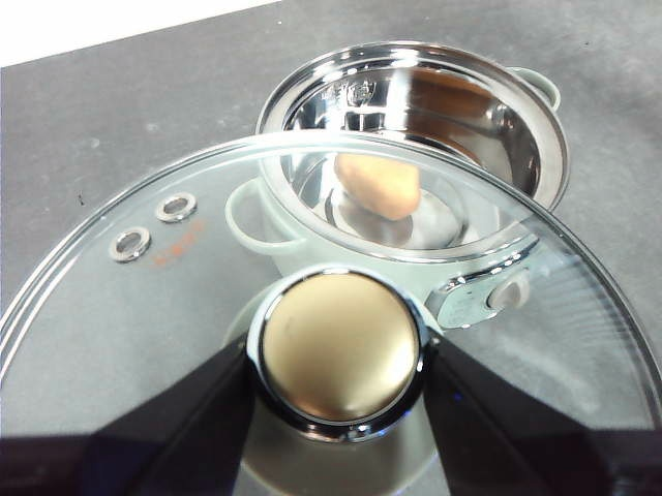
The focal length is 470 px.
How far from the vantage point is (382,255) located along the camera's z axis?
30.1 cm

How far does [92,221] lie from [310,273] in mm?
110

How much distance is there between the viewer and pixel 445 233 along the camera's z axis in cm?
44.6

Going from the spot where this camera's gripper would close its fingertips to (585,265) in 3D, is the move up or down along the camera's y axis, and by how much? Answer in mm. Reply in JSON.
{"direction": "up", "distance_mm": 21}

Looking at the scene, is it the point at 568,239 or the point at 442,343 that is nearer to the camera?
the point at 442,343

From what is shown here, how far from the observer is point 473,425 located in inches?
3.54

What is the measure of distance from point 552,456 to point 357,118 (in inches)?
16.22

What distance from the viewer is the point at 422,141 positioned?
1.511 feet

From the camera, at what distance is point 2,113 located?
0.58 m

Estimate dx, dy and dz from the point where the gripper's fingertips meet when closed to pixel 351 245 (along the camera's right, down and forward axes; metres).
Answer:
(0.008, -0.029, 0.171)

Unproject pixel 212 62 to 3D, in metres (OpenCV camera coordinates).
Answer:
(-0.172, -0.255, 0.644)

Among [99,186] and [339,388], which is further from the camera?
[99,186]

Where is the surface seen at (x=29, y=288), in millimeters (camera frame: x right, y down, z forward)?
(-109, 14, 167)

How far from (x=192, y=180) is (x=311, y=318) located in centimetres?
12.1

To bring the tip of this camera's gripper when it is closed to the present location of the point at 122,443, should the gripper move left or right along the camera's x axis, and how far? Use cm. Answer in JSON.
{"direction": "left", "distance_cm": 2.9}

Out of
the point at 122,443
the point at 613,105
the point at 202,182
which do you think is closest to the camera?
the point at 122,443

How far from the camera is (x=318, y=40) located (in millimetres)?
667

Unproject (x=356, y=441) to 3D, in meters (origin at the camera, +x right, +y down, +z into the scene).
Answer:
(0.004, 0.042, 0.103)

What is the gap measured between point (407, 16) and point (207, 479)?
0.74 meters

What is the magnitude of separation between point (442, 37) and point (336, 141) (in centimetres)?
53.8

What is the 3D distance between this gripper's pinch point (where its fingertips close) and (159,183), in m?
0.11

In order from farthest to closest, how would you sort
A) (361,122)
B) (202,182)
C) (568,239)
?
1. (361,122)
2. (202,182)
3. (568,239)

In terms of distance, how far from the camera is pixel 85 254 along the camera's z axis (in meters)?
0.18

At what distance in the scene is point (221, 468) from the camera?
0.322 ft

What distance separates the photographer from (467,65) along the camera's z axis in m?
0.41

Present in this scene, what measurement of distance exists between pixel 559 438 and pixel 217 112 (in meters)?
0.59

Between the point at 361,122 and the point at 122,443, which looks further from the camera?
the point at 361,122
